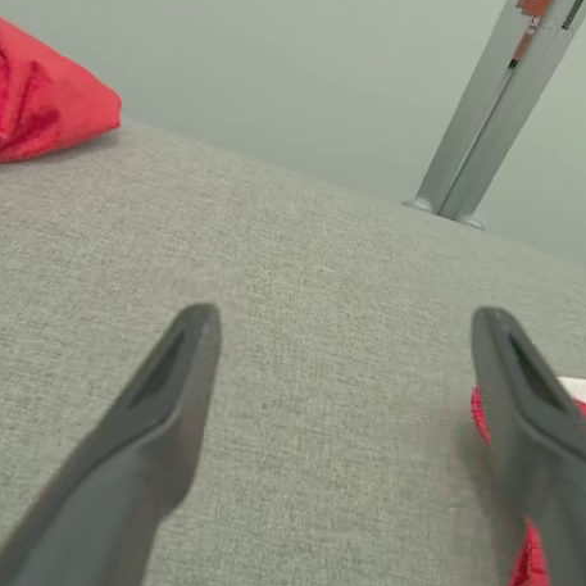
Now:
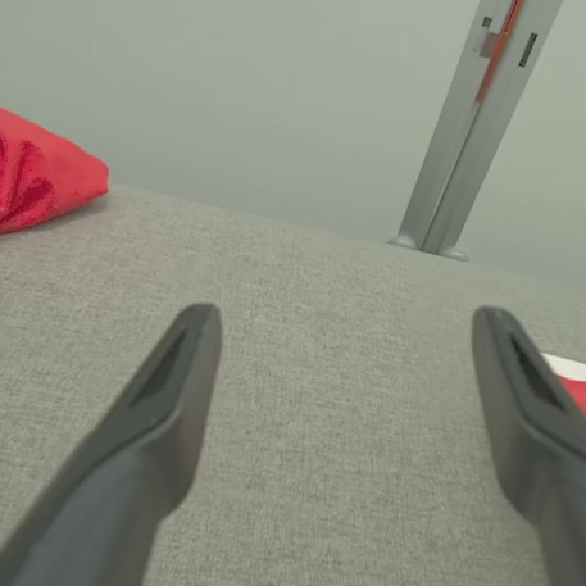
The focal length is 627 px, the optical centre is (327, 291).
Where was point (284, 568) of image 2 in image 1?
[299, 564]
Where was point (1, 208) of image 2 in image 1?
[3, 134]
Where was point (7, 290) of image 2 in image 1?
[4, 227]
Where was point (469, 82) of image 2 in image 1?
[508, 41]
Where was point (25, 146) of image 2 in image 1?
[31, 68]
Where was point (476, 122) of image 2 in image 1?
[510, 85]
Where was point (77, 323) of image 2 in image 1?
[81, 270]
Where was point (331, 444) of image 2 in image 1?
[353, 425]
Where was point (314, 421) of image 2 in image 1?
[336, 398]
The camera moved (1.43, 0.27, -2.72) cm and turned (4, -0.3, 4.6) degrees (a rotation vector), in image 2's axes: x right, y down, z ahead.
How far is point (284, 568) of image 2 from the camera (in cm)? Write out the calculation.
Same point in image 1: (299, 564)
Lens distortion: small
With the camera's turn undone = (299, 564) rotated by (-4, 0.3, -4.6) degrees = (326, 619)
Disparity in y = 619 - 568 = 51 px
Pixels from centre = 619 - 291 = 328 px
Depth = (focal length × move down - pixels from centre × move ahead) / disparity = (627 × 0.27 - 328 × (-2.72)) / 51 = (169.29 - (-892.16)) / 51 = 1061.45 / 51 = 20.8 cm
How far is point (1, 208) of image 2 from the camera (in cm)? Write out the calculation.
Same point in image 1: (3, 134)
Lens distortion: small
With the camera's turn undone = (3, 134) rotated by (-4, 0.3, -4.6) degrees = (2, 206)
Disparity in y = 206 - 208 = -2 px, too small to triangulate
Depth by eye ≈ 31.5 cm
